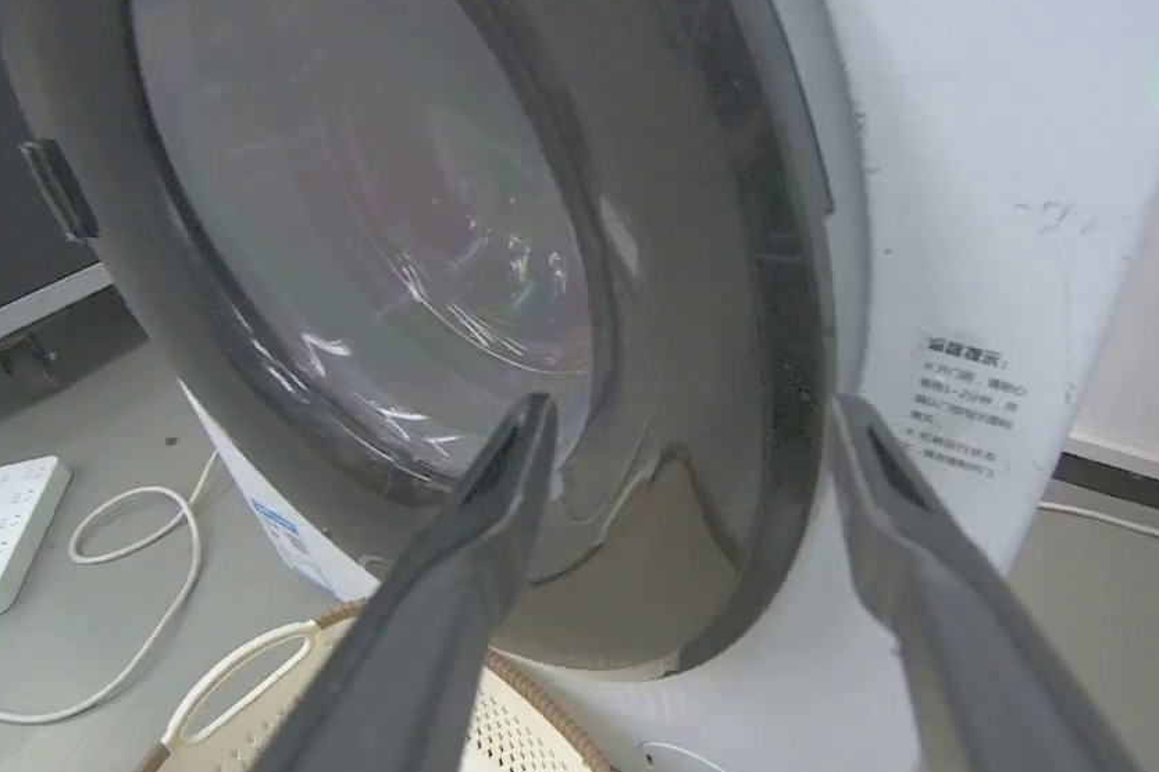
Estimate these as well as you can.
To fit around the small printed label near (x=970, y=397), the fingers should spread 3.1 cm.
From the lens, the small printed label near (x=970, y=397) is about 20.6 cm away.
